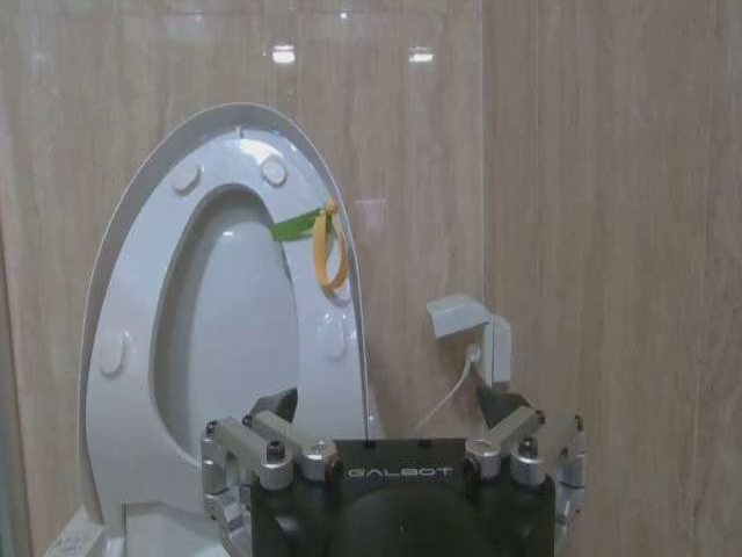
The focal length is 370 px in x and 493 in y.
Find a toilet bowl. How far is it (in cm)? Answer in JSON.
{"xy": [210, 316], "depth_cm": 57.0}
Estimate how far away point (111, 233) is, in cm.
54.4
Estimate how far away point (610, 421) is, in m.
0.43
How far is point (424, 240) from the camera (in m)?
0.86
